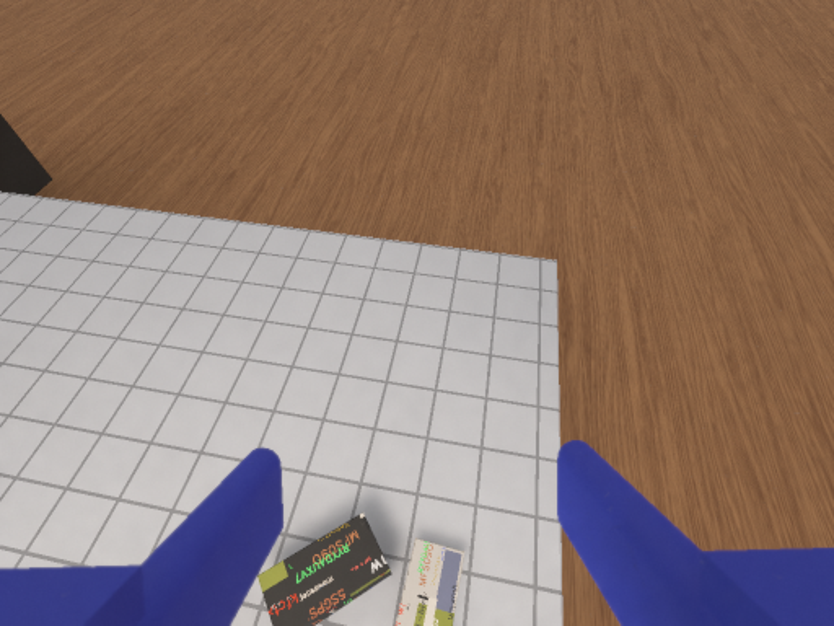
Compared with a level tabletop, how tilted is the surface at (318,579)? 0 deg
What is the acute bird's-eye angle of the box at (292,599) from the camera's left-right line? 30 deg
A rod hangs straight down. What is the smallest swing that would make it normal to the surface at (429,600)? 0 deg
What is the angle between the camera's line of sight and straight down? 37 deg
